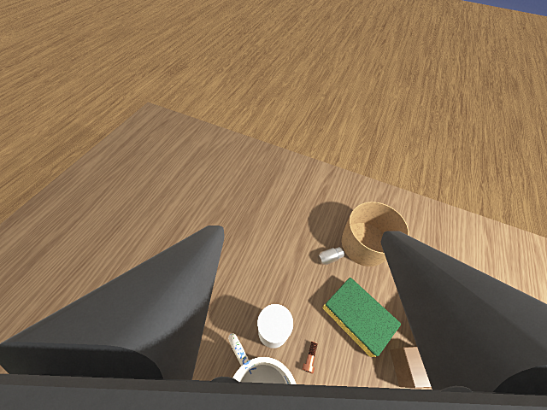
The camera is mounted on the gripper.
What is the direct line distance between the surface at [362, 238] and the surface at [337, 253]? Around 6.8 centimetres.
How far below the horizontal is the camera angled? Around 56 degrees.
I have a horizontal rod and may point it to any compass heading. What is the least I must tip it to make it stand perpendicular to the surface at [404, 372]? Around 0 degrees.
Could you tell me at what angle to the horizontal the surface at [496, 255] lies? Around 0 degrees.
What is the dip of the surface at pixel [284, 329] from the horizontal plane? Around 0 degrees.
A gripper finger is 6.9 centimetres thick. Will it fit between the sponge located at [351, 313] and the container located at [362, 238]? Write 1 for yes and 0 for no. 0
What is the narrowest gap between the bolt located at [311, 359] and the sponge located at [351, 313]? Around 4.3 centimetres.
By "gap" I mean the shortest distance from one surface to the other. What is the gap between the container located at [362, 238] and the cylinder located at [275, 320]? Around 14.7 centimetres.
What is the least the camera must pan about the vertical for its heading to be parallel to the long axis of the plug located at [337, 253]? Around 66 degrees.
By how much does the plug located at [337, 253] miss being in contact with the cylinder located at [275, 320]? Around 10.5 centimetres.
